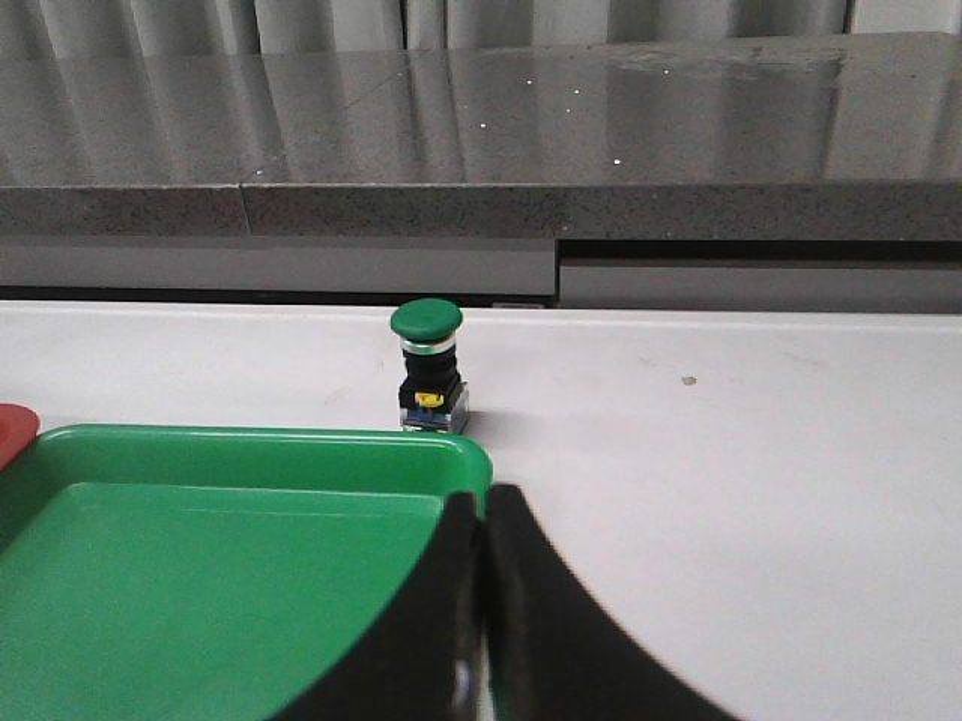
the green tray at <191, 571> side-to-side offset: 13.4 centimeters to the left
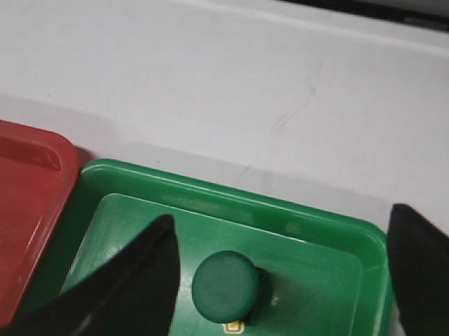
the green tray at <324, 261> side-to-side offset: 3.0 centimeters to the right
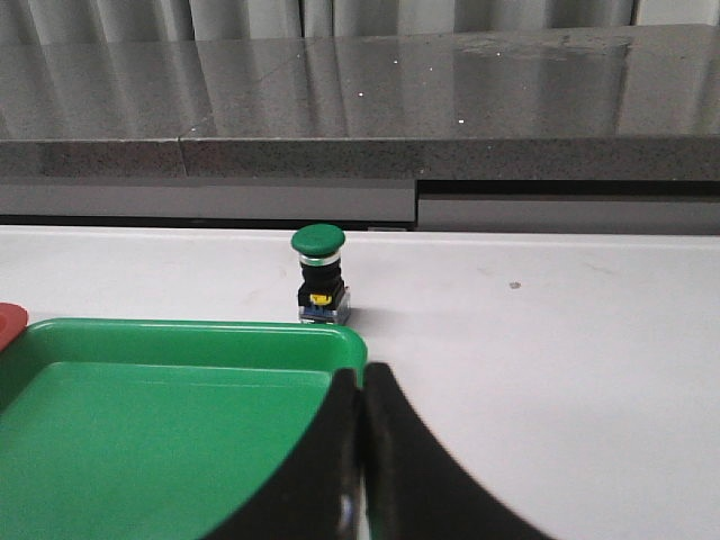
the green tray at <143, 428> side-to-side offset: 13.5 centimeters to the left
